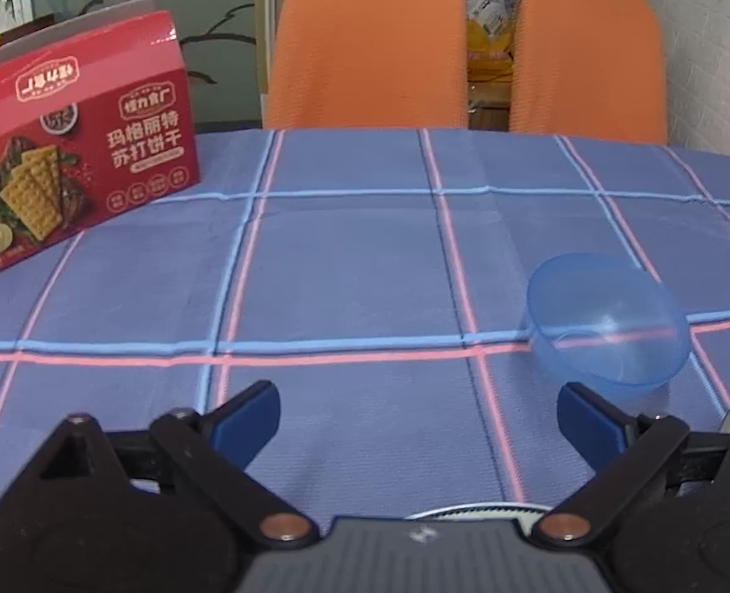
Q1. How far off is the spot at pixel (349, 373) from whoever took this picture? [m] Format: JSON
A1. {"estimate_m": 0.26}

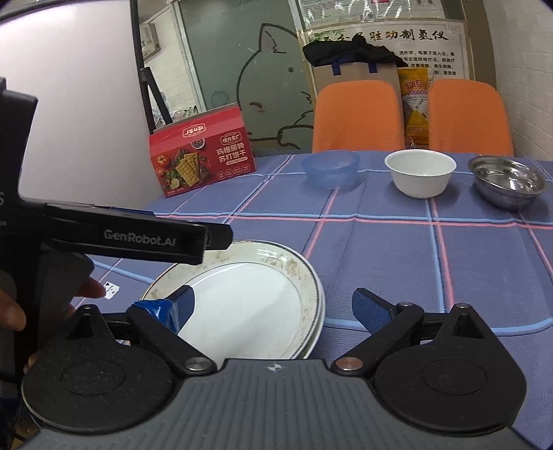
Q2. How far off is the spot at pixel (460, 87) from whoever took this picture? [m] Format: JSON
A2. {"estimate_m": 0.68}

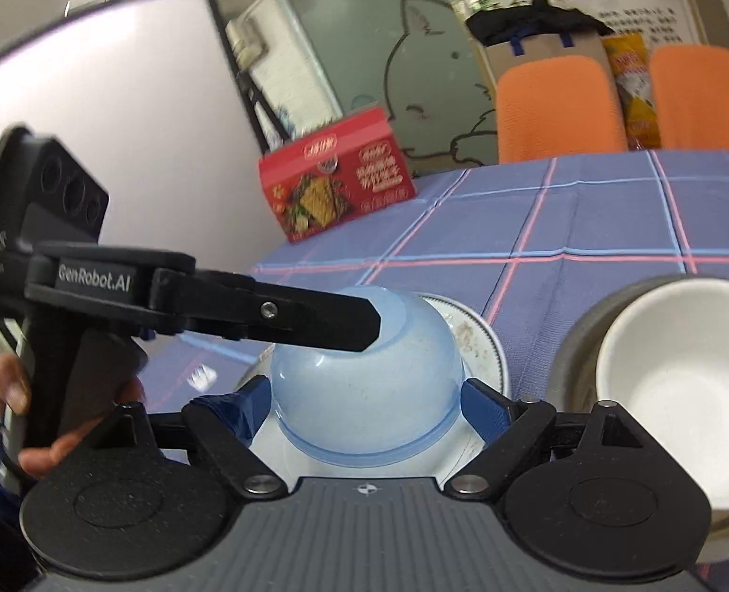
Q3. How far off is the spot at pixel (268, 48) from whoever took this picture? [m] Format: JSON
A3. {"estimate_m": 1.63}

